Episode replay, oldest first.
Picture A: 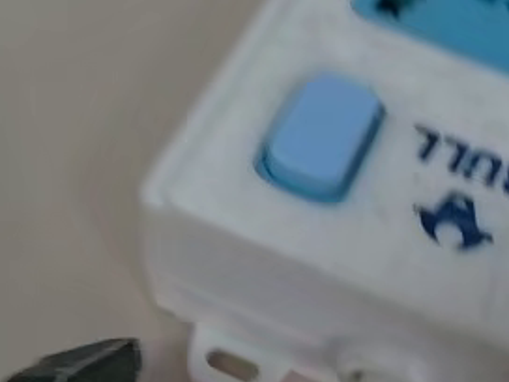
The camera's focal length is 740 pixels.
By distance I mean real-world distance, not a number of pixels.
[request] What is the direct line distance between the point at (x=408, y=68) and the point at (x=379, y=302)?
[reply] About 4.1 centimeters
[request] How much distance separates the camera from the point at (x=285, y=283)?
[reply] About 10.3 centimeters
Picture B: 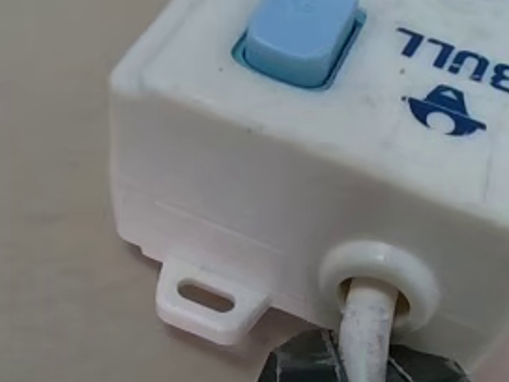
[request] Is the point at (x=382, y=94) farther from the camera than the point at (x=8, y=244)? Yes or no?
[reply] No
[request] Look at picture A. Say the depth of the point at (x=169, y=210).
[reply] About 10.1 centimeters
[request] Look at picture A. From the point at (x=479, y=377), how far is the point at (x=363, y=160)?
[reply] About 3.5 centimeters
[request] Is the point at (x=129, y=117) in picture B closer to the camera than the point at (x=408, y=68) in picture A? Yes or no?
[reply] Yes
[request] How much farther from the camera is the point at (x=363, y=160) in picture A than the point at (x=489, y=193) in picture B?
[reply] 2.1 centimeters
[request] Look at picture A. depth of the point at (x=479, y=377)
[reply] About 10.0 centimeters
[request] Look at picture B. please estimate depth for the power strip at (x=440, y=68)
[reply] About 10.2 centimeters
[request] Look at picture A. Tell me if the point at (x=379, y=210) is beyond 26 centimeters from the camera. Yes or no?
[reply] No
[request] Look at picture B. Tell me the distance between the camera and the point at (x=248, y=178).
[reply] About 9.5 centimeters
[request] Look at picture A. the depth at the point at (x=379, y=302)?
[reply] About 9.7 centimeters
